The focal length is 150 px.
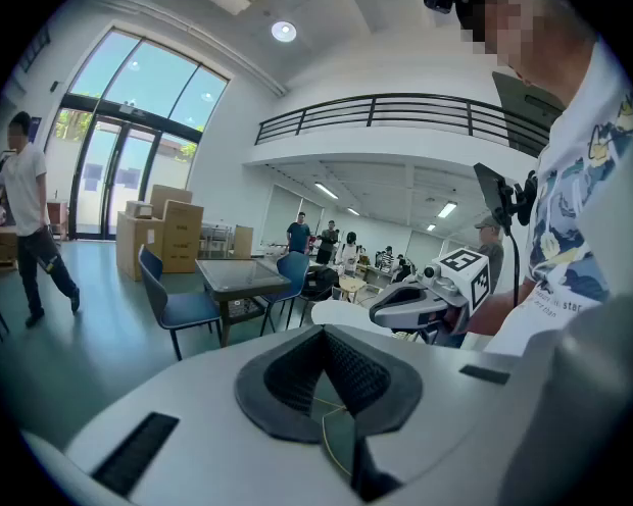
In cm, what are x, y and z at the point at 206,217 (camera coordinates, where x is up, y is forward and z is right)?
(93.7, 358.4, -292.3)

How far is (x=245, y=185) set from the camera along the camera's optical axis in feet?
13.758

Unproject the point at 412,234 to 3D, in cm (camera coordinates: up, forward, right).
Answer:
(76.7, 559.3, 388.7)

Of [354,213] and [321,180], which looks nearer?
[321,180]

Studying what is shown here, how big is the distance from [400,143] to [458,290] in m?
2.490

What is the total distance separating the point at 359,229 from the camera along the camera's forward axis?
6255 millimetres

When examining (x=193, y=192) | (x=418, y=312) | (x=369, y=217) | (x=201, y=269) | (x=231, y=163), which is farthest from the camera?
(x=369, y=217)

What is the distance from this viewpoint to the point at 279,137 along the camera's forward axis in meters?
3.368

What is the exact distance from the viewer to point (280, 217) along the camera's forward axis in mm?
5790

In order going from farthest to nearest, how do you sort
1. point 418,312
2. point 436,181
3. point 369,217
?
point 369,217, point 436,181, point 418,312

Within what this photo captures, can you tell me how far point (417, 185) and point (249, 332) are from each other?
413.7cm

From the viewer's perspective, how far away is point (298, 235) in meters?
3.749

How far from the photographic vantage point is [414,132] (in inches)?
64.62

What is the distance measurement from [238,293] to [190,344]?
0.857 metres

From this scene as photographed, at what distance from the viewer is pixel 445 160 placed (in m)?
1.467

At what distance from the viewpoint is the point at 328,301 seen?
3.731ft

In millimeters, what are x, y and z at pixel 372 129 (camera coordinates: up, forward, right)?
(1970, 1972, 869)

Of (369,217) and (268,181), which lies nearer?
(268,181)

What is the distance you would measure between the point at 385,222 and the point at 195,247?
6.016 meters

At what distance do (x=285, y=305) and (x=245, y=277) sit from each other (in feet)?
4.118

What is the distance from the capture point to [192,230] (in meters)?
2.130

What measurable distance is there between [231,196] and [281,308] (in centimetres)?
359.5

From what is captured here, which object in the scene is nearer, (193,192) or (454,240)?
(193,192)
